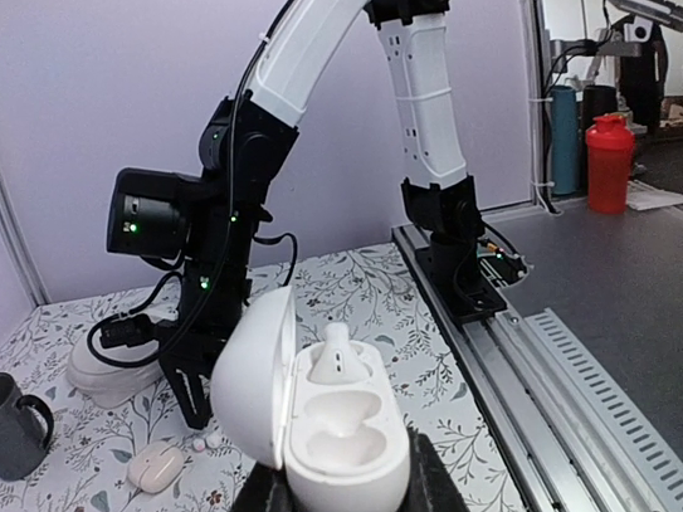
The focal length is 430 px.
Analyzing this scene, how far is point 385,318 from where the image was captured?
1.698ft

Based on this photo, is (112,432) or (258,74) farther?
(112,432)

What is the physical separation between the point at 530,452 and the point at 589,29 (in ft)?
2.739

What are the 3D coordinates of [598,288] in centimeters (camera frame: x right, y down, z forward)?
(32.7, 4.5, 48.1)

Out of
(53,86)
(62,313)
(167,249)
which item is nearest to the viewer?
(167,249)

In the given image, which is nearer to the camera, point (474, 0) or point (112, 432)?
point (112, 432)

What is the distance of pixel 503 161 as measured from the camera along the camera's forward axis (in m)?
0.727

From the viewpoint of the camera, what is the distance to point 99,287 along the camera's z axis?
29.57 inches

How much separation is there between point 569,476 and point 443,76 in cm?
42.1

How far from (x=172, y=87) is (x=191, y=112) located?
53mm

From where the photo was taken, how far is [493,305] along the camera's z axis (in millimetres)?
486

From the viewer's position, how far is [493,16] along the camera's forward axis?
615mm

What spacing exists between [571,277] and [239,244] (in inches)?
16.77

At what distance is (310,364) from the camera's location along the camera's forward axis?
10.0cm

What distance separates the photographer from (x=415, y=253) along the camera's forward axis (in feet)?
2.117

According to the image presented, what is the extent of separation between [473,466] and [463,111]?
572 mm

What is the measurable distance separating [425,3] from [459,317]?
1.115ft

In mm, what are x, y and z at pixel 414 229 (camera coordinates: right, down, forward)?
(129, -46, 752)

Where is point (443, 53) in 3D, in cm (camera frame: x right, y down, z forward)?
(10.6, -21.0, 40.3)

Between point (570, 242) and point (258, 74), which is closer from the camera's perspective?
point (258, 74)

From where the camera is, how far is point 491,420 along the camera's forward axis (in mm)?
350

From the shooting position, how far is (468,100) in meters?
0.675

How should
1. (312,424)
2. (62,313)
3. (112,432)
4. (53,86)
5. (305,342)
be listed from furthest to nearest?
1. (62,313)
2. (53,86)
3. (305,342)
4. (112,432)
5. (312,424)
